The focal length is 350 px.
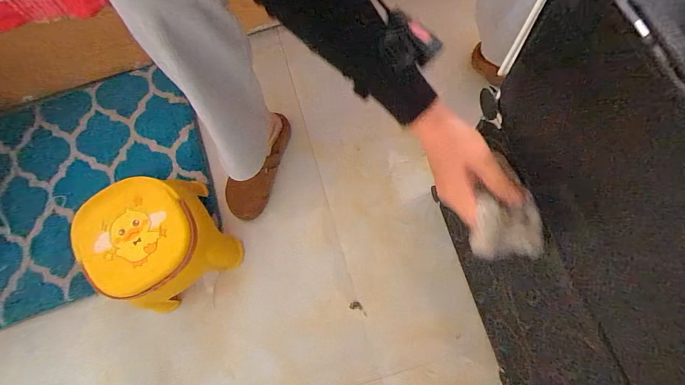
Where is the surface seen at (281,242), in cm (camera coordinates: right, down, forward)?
(-13.1, 10.9, 74.3)

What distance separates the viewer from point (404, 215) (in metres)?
0.745

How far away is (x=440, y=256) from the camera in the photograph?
2.297 feet

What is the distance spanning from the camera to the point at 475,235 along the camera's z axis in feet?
1.154

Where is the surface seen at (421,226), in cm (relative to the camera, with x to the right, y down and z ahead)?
(16.7, 7.2, 72.9)

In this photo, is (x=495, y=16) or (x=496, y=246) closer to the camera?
(x=496, y=246)

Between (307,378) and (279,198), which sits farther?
(279,198)

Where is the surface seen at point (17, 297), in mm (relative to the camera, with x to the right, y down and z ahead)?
(-692, 223, 737)

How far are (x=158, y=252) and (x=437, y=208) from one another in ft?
1.735

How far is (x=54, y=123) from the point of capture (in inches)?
31.86

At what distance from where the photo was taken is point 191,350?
68.3cm

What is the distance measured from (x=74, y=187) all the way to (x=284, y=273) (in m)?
0.549

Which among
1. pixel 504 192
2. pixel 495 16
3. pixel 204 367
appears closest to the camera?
pixel 504 192

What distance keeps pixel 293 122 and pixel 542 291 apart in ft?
1.975

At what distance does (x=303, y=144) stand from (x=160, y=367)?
1.764ft

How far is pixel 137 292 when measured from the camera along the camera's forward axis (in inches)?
22.02

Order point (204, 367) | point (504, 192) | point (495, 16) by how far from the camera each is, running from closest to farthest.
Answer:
point (504, 192) → point (495, 16) → point (204, 367)

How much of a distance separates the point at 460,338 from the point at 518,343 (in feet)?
0.510

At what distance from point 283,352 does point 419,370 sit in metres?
0.261

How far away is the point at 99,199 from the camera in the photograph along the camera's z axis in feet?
1.840

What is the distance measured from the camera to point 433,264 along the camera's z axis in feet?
2.292

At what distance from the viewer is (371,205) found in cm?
76.9

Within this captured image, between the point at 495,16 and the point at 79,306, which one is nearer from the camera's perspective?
the point at 495,16
